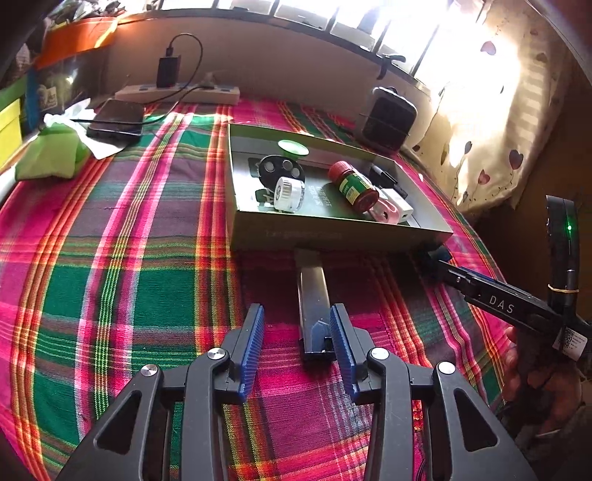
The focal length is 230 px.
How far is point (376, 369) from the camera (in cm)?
7.0
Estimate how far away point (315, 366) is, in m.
0.119
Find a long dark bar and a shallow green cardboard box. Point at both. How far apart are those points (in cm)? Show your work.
Long dark bar: at (312, 303), depth ≈ 13.7 cm
Shallow green cardboard box: at (333, 233), depth ≈ 16.1 cm
Gap across the image ≈ 4.7 cm
Depth gap = 16.1 − 13.7 = 2.4 cm
Straight-line distance = √(gap across the image² + depth gap²) = √(4.7² + 2.4²) = 5.3 cm
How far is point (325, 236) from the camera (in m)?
0.161
